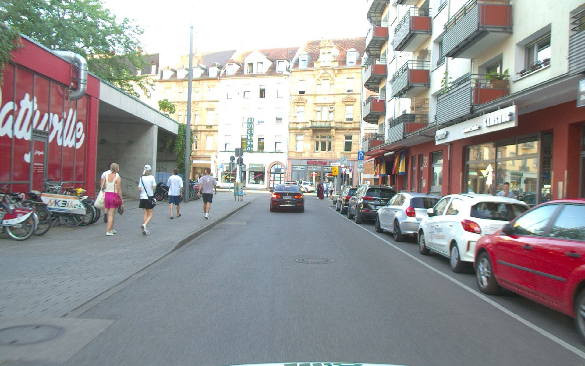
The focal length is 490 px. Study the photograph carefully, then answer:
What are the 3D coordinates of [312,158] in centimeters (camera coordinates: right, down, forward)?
(218, -286, 6969)

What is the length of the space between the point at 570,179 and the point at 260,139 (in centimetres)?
6166

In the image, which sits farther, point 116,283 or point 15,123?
point 15,123

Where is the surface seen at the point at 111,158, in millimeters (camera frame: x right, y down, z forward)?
(-10615, -1170, 28051)

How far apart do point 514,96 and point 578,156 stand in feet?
7.78

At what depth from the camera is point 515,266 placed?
21.9ft

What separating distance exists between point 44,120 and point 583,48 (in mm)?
14978

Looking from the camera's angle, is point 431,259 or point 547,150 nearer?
point 431,259

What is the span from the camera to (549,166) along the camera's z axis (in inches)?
623

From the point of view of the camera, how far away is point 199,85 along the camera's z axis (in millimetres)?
77394

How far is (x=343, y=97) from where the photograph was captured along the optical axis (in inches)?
2693

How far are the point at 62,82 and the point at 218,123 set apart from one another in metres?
60.0

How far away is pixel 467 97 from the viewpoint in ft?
58.2

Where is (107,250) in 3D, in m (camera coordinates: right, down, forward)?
(-4.09, 1.44, 10.61)

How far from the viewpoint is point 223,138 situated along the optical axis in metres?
75.5

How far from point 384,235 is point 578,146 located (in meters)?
6.19

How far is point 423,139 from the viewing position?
26.6 metres

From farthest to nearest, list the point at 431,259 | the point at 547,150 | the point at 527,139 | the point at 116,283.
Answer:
the point at 527,139 → the point at 547,150 → the point at 431,259 → the point at 116,283

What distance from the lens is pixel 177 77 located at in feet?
262

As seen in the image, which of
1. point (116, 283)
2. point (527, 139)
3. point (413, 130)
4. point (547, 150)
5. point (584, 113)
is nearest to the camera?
point (116, 283)

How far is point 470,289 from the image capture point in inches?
307

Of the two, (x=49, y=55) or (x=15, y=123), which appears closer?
(x=15, y=123)

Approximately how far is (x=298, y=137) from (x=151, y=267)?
205 feet
